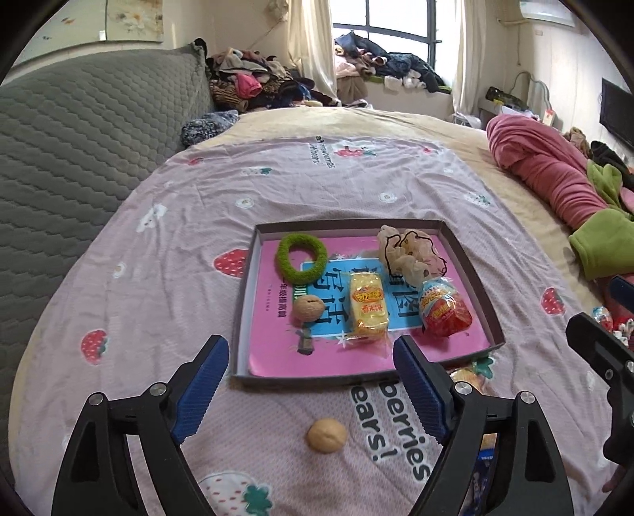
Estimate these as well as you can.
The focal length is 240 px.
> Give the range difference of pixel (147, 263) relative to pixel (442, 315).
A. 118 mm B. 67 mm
A
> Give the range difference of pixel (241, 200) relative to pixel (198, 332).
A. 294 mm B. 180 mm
B
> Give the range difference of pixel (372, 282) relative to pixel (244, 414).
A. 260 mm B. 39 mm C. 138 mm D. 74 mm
D
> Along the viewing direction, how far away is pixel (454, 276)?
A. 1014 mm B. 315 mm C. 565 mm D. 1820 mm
B
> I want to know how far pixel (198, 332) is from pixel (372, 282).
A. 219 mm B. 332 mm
A
